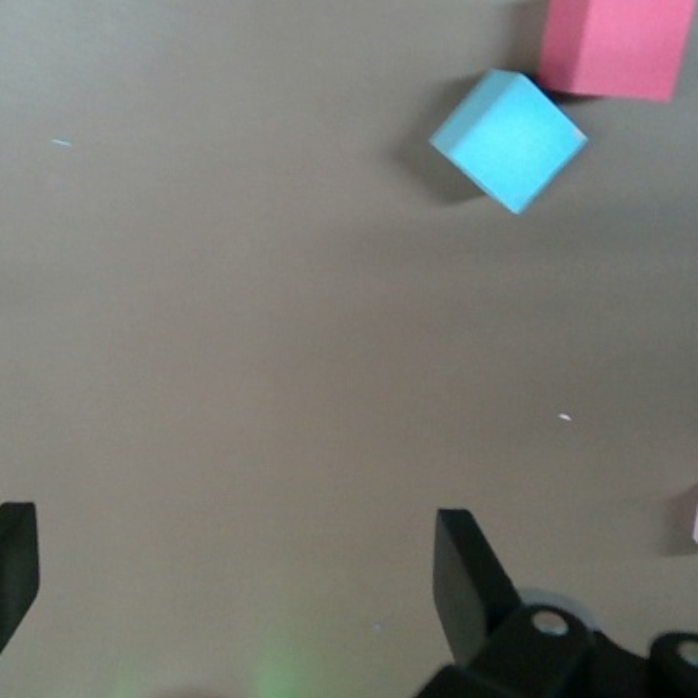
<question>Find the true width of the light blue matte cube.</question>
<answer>About 7.3cm</answer>
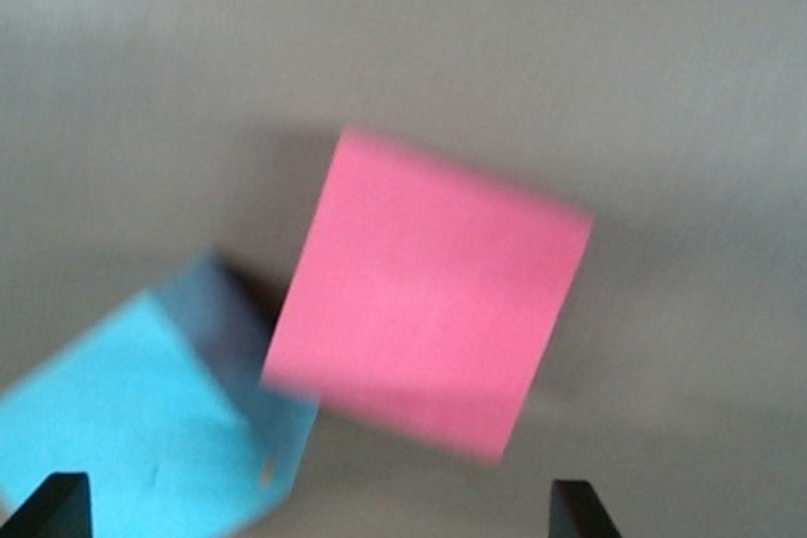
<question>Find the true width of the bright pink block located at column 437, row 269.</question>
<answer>About 5.8cm</answer>
